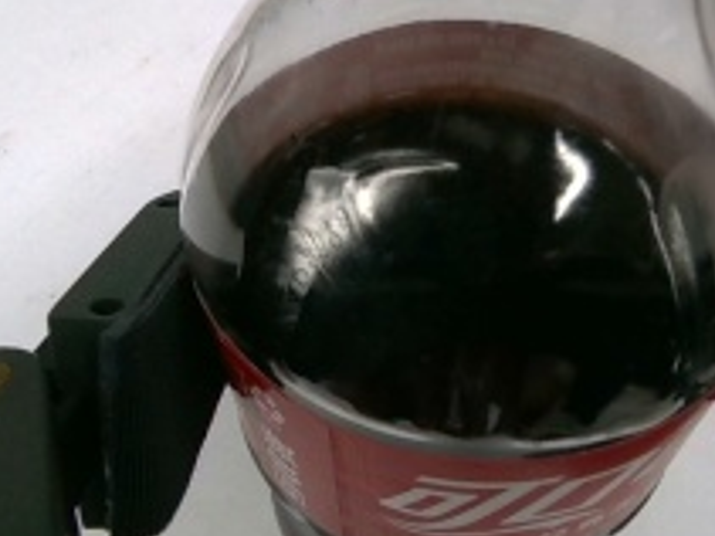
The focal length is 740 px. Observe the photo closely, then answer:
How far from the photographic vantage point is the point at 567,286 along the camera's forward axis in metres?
0.066

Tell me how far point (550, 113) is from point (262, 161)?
2.8 cm

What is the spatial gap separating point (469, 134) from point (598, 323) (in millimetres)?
21

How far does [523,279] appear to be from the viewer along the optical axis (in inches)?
2.59

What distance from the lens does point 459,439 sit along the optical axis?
6.9cm

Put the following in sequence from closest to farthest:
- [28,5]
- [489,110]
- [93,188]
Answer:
[489,110] < [93,188] < [28,5]

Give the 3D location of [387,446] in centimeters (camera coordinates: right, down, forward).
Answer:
(0.3, 1.7, 7.1)

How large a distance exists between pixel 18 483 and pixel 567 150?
0.173 feet

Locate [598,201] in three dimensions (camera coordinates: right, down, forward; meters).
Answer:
(0.022, -0.006, 0.065)

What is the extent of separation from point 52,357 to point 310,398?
29 millimetres

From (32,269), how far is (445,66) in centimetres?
19.3

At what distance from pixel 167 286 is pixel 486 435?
0.038 meters

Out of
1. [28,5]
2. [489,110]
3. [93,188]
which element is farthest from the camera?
[28,5]

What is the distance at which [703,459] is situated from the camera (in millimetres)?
195

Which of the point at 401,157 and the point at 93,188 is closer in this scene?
the point at 401,157

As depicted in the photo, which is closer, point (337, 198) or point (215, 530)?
point (337, 198)

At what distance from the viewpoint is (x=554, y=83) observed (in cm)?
6.4

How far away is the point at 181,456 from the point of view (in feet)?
0.292

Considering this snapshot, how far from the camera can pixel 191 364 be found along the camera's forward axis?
9.0 centimetres

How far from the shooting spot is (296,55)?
71 mm

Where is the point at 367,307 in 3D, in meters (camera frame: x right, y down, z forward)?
(0.001, 0.004, 0.068)

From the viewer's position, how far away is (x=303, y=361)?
72mm
